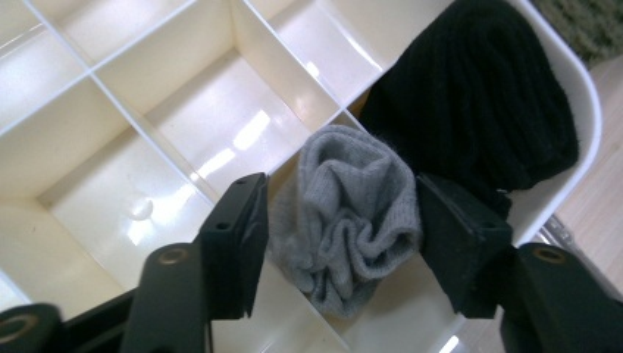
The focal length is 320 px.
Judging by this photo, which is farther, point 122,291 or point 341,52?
point 341,52

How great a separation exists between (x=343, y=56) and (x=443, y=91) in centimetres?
8.5

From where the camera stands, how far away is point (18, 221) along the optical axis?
0.382ft

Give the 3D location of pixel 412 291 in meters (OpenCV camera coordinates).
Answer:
(0.035, 0.040, 0.110)

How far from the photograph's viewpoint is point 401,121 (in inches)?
4.60

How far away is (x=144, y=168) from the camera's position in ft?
0.480

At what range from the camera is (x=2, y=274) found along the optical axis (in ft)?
0.305

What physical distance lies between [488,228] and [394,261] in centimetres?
2.6

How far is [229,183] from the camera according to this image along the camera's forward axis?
0.503 feet

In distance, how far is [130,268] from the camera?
0.463ft

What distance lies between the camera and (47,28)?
13.7 centimetres

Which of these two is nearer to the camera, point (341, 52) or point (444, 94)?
point (444, 94)

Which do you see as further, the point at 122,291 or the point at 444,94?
the point at 122,291

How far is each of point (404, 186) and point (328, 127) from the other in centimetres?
2.7

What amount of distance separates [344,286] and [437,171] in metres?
0.049

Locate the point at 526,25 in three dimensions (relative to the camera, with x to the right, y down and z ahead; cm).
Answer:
(6.6, -4.6, 9.7)

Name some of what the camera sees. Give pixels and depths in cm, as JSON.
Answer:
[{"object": "box", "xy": [182, 96], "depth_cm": 15.3}, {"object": "bunched grey sock", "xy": [346, 183], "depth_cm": 8.7}, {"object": "black sock", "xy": [476, 111], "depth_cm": 9.4}]

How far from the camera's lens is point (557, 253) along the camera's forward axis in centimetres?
6.5
